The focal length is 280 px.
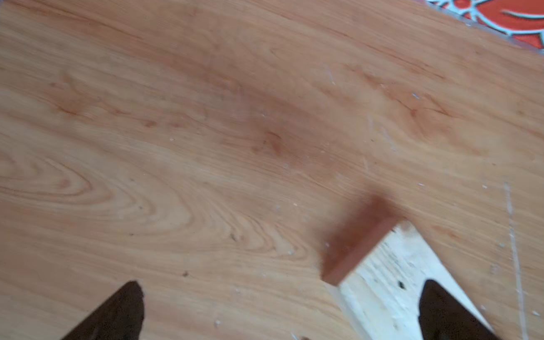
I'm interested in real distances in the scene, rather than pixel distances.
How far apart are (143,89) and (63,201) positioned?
0.356 feet

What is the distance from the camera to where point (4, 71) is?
24.8 centimetres

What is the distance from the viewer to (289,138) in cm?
27.2

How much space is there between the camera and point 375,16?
13.11 inches

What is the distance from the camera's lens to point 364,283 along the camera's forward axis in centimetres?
21.2

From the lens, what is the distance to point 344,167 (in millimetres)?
274

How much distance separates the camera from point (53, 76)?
25.3cm

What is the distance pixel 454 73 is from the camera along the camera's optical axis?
0.33 metres

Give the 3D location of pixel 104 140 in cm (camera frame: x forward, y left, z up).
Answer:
(24.6, 14.5, 2.5)

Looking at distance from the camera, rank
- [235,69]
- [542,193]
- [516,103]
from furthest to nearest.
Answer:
[516,103]
[542,193]
[235,69]

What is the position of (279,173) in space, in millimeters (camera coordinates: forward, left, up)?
(262, -8, -2)

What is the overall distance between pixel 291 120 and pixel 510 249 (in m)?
0.25

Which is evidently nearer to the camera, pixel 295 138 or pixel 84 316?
pixel 84 316

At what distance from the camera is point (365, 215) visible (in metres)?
0.27

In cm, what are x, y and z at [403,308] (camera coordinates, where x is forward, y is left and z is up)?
(21.2, -9.6, -9.3)

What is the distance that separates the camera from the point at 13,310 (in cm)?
21.1

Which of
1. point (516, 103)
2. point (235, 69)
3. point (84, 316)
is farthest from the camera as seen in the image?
point (516, 103)

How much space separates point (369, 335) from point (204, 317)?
12.1 centimetres

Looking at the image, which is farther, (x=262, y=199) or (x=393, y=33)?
(x=393, y=33)

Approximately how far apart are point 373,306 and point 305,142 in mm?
140

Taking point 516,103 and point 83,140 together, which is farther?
point 516,103

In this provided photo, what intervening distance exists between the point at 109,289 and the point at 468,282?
306mm

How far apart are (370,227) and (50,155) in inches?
11.11
